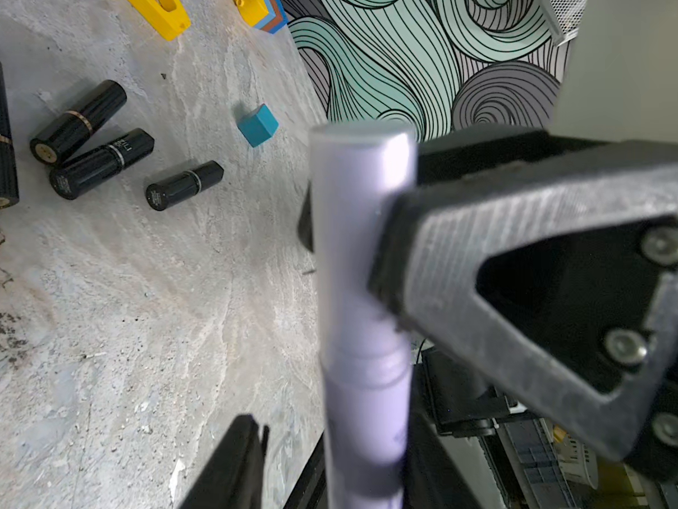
[request] To help a person at the camera spot the lavender tube at (371,455), should I tell them it's left or right of the light blue block at (259,125)?
1. left 2. right
[reply] 2.
[request] If a scanner bar swept this photo starting at its right side, which would it pass over sooner, the light blue block at (259,125) or the lavender tube at (371,455)?
1. the light blue block 2. the lavender tube
[reply] 2.
[request] If you crop this photo from the top edge downward, is the lavender tube at (371,455) the last of the two to be cut away, compared with the light blue block at (259,125)?
1. no 2. yes
[reply] 2.
